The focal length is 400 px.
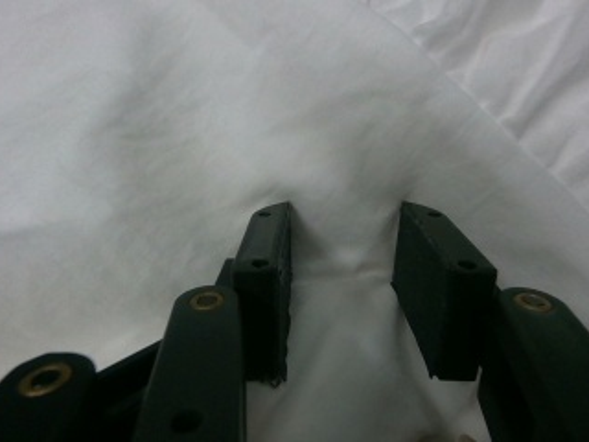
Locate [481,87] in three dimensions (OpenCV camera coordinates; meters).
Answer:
(0.065, -0.046, 0.136)

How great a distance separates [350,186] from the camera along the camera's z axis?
121mm

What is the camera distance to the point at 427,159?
124 millimetres

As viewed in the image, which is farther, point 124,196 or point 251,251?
point 124,196

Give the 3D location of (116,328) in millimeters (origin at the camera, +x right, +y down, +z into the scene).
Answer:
(-52, 32, 118)

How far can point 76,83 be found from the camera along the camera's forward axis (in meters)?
0.144

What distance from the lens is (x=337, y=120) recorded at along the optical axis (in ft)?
0.420

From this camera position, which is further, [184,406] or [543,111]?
[543,111]

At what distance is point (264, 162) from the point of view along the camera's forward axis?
128 mm

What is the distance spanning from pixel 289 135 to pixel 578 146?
9.2 cm

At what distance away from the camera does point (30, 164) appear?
0.432 feet

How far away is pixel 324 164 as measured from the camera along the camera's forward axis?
122mm

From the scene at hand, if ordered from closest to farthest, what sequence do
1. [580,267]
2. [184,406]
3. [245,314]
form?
[184,406], [245,314], [580,267]

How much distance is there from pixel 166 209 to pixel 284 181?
3.8cm

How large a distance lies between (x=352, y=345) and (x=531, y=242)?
6.3cm

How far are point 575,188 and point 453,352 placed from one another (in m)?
0.078

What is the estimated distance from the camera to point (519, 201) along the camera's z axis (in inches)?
4.68

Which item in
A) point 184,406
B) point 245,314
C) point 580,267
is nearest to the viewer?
point 184,406

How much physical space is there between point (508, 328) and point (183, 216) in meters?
0.094

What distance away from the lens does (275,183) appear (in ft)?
0.408

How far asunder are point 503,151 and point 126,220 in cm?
11.9

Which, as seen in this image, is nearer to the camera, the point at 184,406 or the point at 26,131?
the point at 184,406

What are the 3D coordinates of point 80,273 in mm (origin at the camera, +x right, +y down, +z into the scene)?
(-63, 15, 119)
